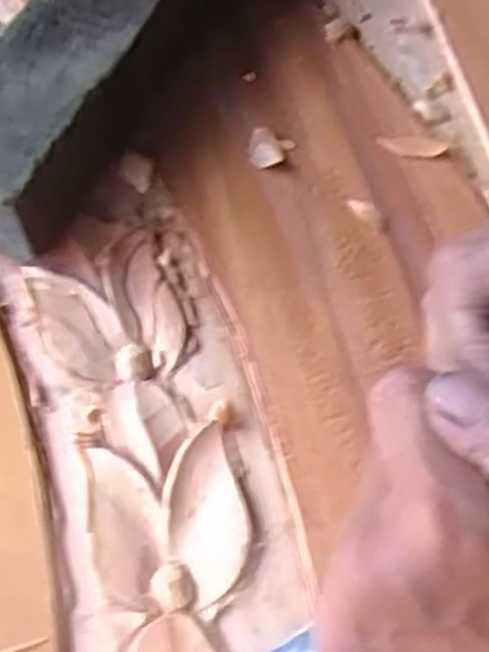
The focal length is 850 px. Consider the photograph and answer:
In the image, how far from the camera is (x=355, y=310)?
36.1 centimetres

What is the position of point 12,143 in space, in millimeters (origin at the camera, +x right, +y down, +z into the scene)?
(-93, -72, 363)

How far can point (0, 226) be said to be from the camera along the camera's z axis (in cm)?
36.3

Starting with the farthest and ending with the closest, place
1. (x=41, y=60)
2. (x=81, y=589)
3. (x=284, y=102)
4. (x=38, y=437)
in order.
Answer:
(x=284, y=102)
(x=41, y=60)
(x=38, y=437)
(x=81, y=589)

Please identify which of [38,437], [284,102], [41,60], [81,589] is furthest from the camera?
[284,102]

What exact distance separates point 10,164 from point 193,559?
0.570 ft

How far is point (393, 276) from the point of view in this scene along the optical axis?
36.8 cm

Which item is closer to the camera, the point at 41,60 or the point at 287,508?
the point at 287,508

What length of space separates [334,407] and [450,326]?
0.104 metres

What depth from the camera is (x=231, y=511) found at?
0.317m

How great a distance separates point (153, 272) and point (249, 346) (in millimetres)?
56

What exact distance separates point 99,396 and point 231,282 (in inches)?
2.94

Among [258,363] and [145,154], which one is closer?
[258,363]

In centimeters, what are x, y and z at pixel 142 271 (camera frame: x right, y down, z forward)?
(-4.4, -2.3, 37.7)

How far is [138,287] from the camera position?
373mm

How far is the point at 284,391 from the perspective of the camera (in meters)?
0.342

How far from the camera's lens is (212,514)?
31.7 cm

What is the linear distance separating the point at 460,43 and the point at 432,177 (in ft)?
0.296

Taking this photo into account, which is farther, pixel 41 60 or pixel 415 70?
pixel 415 70

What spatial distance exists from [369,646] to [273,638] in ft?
0.235

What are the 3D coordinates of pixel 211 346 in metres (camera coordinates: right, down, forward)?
(-0.013, 0.009, 0.358)

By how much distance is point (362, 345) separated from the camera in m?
0.352

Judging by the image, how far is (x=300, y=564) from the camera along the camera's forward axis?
30.7 cm
